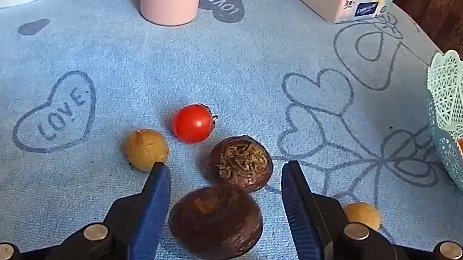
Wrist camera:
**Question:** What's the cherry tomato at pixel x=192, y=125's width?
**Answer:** Approximately 2.8 cm

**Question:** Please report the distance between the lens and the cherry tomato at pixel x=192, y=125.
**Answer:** Approximately 21.0 cm

